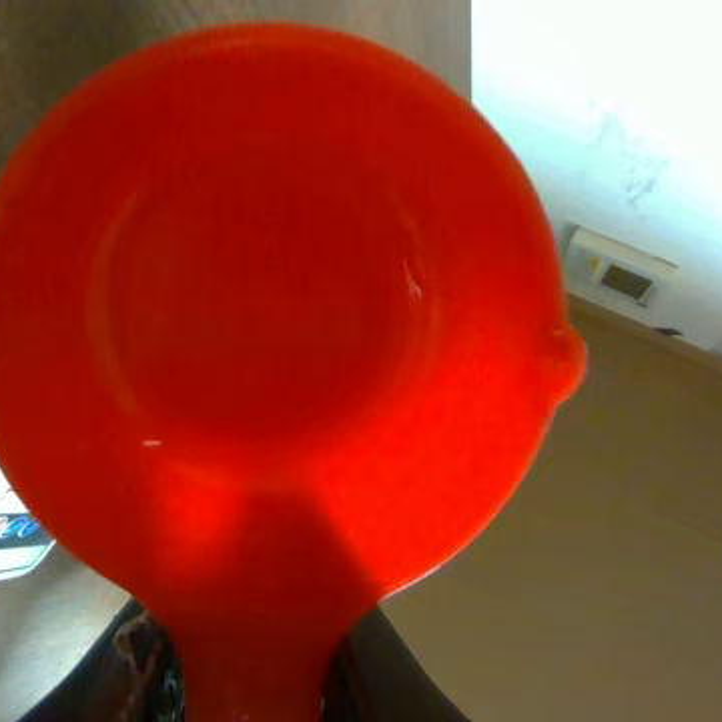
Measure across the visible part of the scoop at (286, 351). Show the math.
Physical size: about 7.4 cm
Edge pixels: (84, 85), (446, 561)
Size in pixels = sqrt((446 - 84)^2 + (561 - 85)^2) = 598 px
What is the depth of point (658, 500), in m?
0.88
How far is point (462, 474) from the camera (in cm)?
8.6
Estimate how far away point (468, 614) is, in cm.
88.8
